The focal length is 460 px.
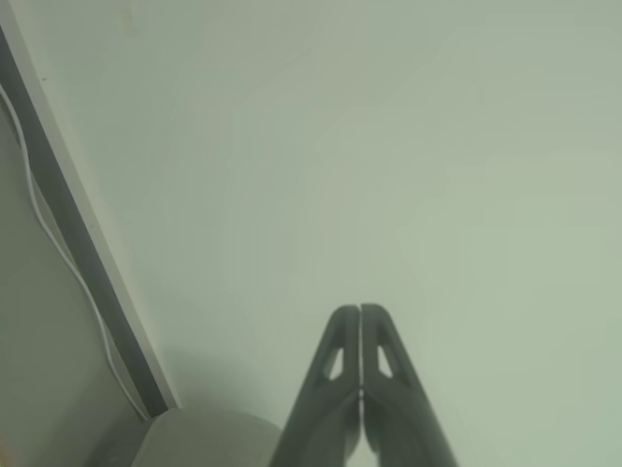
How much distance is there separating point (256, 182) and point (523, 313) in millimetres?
476

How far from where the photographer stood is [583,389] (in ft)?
2.502

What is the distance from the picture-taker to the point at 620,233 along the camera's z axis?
62.5 cm

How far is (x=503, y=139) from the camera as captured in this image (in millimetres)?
602

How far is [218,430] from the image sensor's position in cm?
73.8

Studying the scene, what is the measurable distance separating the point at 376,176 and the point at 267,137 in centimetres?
16.1

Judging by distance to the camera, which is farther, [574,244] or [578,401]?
[578,401]

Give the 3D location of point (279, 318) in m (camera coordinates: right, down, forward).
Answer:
(-0.053, 0.148, 0.805)

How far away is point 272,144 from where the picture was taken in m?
0.663

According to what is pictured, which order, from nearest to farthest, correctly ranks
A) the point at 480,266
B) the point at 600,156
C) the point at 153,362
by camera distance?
the point at 600,156 → the point at 480,266 → the point at 153,362

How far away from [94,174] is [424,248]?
1.669 ft

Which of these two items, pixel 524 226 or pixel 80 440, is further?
pixel 80 440

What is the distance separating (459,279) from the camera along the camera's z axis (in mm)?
708

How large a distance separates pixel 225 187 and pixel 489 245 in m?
0.405

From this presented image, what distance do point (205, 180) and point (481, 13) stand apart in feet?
1.413

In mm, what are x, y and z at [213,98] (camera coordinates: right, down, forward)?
(-126, -178, 648)

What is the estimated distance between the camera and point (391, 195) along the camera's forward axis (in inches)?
26.24

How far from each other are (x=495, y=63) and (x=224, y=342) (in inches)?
25.03

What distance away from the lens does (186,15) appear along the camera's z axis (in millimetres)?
608

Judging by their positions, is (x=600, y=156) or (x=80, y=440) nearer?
(x=600, y=156)

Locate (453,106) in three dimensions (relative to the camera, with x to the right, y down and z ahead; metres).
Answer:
(0.187, -0.167, 0.597)

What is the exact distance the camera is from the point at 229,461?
678 mm

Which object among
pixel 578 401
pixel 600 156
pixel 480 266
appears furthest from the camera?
pixel 578 401
